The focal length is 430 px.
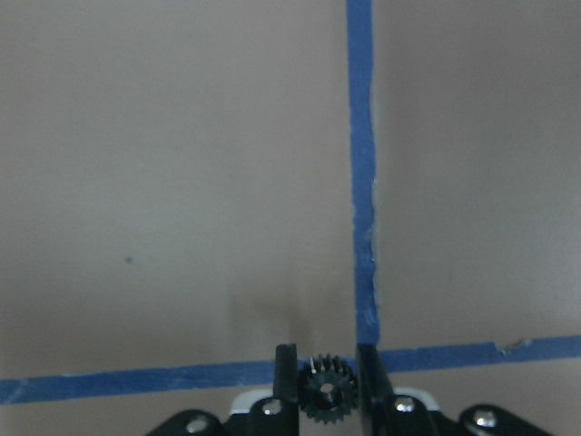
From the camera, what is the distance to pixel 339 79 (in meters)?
0.149

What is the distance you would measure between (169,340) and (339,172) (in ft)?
0.296

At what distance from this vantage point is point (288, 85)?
14.8 cm

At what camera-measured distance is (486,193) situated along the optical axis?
0.162 meters

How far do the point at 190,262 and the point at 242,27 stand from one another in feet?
0.278

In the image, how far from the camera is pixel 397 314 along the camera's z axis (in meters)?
0.168

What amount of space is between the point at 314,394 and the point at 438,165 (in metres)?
0.094

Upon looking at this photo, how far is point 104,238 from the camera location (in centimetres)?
15.2

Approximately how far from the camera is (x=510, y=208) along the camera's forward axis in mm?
164

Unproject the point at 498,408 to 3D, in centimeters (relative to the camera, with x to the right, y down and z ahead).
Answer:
(5.1, 4.9, 10.8)

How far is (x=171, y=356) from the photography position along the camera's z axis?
0.162 m

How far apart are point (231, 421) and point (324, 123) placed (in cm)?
10.0

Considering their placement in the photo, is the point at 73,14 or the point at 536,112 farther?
the point at 536,112

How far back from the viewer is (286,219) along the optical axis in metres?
0.157

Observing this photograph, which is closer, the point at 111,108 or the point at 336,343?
the point at 111,108

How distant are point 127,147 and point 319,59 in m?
0.073

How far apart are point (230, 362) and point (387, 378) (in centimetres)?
6.3

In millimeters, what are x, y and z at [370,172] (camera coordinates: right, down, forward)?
(27, -17, 156)

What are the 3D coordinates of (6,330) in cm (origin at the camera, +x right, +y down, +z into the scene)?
(-10.7, 4.1, 15.5)

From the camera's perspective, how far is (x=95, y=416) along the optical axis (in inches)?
6.45
